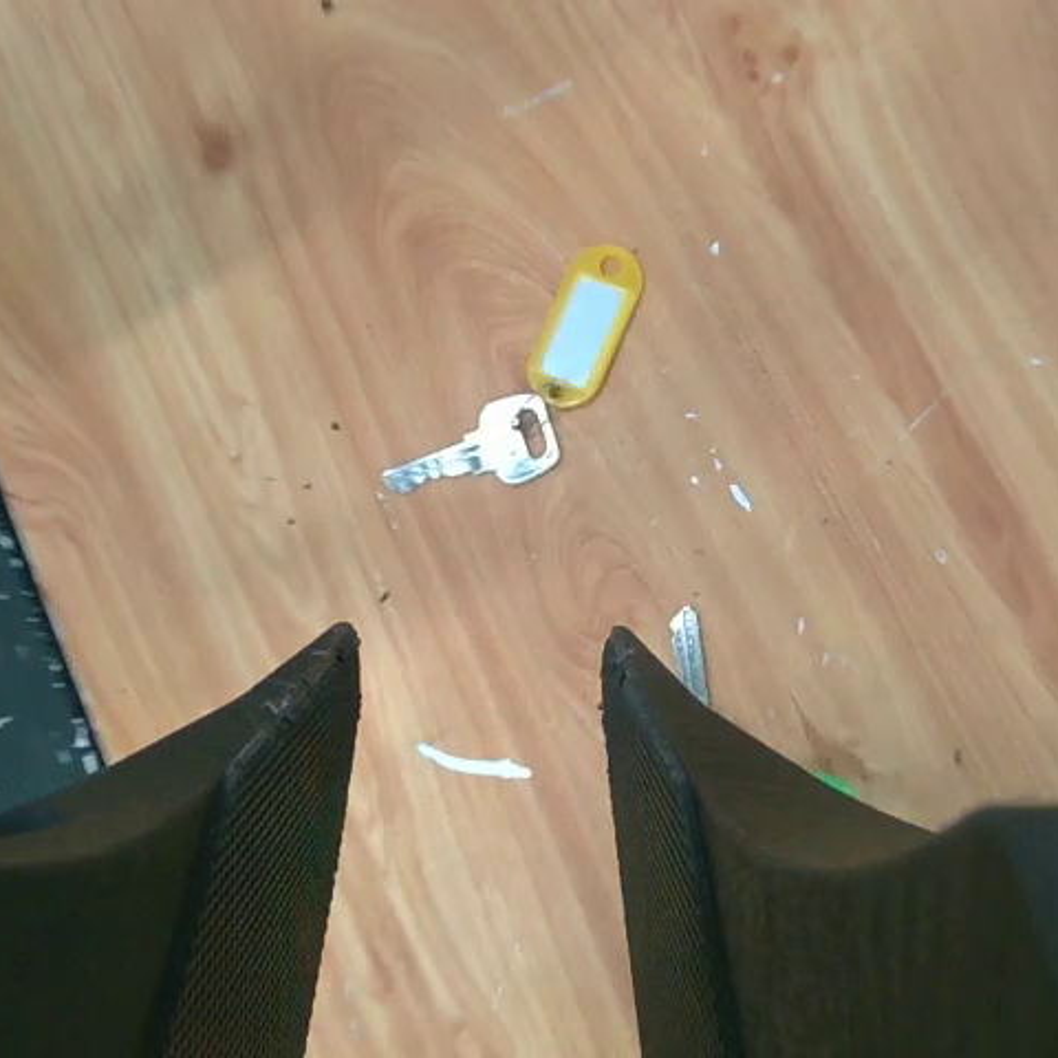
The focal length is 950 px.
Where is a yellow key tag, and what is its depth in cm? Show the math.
Pixel: (598, 296)
Edges: (552, 405), (620, 247)
Apparent size = √((620 - 552)² + (405 - 247)²) = 172 px
Real size ≈ 4.9 cm
Depth = focal length × real size / apparent size = 950 × 4.9 / 172 = 27.1 cm
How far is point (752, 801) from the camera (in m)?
0.08
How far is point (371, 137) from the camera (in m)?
0.29
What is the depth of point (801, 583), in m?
0.26
